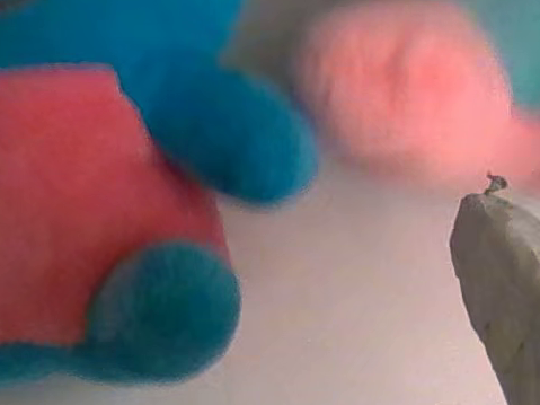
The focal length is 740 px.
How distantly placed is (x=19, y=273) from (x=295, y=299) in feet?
0.314

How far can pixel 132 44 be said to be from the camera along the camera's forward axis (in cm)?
16.4

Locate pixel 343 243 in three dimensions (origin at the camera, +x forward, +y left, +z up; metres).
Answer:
(0.227, -0.020, -0.012)

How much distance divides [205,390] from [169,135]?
8.7cm

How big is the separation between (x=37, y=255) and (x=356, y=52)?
9.7 centimetres

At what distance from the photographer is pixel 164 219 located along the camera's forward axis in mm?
157

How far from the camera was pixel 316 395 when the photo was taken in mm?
215

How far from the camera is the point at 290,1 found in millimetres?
248

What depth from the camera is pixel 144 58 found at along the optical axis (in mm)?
164

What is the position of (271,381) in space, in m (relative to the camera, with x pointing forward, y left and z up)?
(0.215, 0.000, -0.052)

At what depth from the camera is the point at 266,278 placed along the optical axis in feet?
0.733

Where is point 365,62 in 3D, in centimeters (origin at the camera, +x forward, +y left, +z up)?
(19.4, -2.3, 3.5)

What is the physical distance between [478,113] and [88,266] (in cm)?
10.7

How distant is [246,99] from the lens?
0.158m

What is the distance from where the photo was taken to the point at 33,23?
159 mm

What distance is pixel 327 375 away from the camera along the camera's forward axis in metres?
0.216

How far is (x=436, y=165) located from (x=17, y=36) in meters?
0.113

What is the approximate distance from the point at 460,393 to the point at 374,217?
0.055 meters
